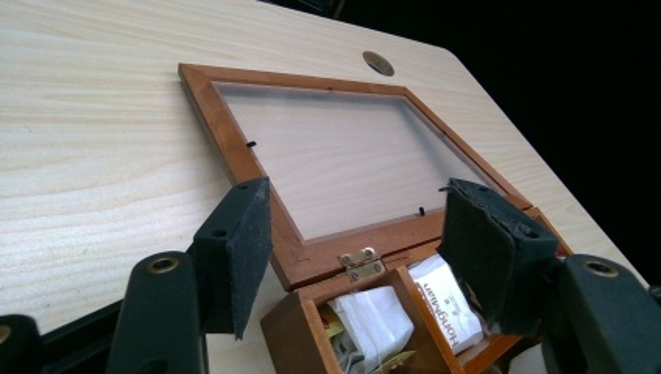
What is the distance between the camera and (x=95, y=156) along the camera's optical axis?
0.194 m

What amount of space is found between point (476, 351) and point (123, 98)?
0.880ft

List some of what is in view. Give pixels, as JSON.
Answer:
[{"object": "lid", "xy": [236, 117]}]

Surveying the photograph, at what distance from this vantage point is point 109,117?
213 millimetres

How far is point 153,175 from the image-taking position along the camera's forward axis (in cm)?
20.4

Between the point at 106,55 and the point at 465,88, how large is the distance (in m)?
0.494

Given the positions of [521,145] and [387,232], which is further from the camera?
[521,145]

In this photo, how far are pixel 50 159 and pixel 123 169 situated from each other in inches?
1.35

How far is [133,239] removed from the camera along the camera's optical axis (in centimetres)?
17.7

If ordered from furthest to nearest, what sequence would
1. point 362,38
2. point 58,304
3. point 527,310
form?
point 362,38 > point 58,304 > point 527,310

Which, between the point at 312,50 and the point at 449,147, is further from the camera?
the point at 312,50

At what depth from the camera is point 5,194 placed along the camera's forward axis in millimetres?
162

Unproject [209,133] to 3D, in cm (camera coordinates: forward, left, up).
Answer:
(21.3, 7.6, 3.4)

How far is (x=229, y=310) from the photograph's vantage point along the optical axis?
0.071 metres

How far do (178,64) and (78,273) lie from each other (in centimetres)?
16.2

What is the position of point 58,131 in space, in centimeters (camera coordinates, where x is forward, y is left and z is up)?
(19.2, 15.6, 3.2)

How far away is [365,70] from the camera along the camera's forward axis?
0.419 metres

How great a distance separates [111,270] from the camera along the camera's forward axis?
164 millimetres
